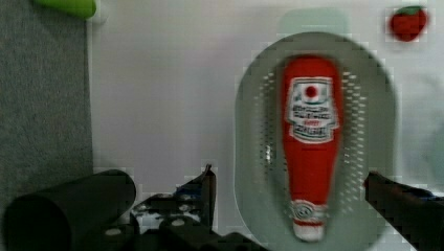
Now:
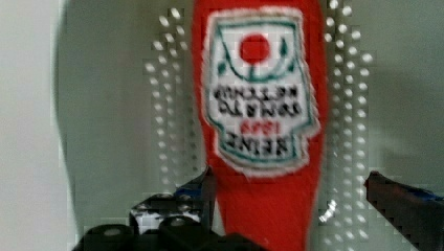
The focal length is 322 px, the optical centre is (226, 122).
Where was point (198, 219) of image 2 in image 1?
on the gripper
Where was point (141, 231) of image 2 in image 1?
on the gripper
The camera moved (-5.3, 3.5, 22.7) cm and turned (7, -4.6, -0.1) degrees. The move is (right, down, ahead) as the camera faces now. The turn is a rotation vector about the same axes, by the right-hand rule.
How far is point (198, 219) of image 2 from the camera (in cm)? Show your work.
In image 1: it moves with the camera, so can't triangulate
Estimated depth: about 10.7 cm
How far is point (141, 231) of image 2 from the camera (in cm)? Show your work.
In image 1: it moves with the camera, so can't triangulate
Estimated depth: about 10.4 cm
